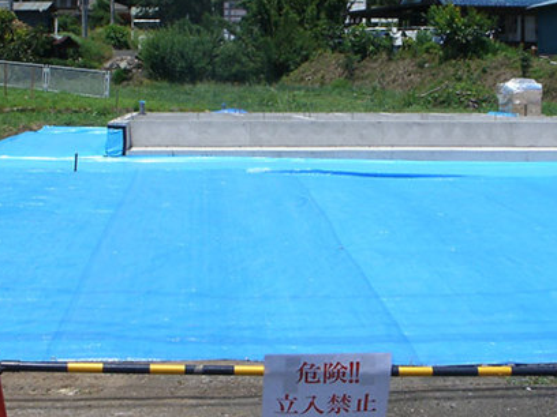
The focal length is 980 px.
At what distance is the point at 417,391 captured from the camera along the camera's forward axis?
4.95 meters

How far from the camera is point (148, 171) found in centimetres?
1212

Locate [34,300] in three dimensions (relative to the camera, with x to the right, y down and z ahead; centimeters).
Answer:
(-156, 58, 650)

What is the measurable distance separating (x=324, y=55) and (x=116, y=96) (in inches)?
362

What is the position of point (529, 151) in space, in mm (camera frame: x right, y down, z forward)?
(3517, -792, 13606)

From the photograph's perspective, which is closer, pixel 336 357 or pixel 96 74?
pixel 336 357

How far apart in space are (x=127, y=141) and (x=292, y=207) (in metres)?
4.33

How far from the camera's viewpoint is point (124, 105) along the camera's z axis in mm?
24569

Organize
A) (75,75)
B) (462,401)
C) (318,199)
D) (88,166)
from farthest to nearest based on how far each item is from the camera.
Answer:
(75,75), (88,166), (318,199), (462,401)

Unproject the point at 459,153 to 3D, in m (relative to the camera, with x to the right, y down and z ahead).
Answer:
(2.55, -0.78, 13.73)

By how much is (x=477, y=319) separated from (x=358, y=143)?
25.7 ft

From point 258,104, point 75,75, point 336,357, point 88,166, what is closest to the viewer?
point 336,357

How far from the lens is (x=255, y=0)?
1511 inches

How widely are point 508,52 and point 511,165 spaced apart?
17167 mm

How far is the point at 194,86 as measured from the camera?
3105 centimetres

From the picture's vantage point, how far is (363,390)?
3527 mm

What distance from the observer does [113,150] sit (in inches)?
525

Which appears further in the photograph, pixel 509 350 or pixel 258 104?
pixel 258 104

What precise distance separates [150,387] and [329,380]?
1.85 m

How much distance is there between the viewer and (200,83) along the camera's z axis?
1260 inches

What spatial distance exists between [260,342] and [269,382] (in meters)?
2.25

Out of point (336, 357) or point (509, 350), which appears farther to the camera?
point (509, 350)

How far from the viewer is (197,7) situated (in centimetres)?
5060
